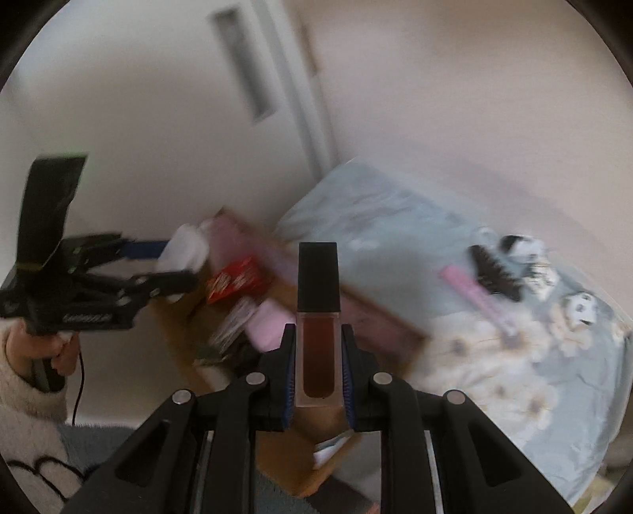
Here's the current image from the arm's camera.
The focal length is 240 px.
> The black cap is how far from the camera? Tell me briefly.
11.9 cm from the camera.
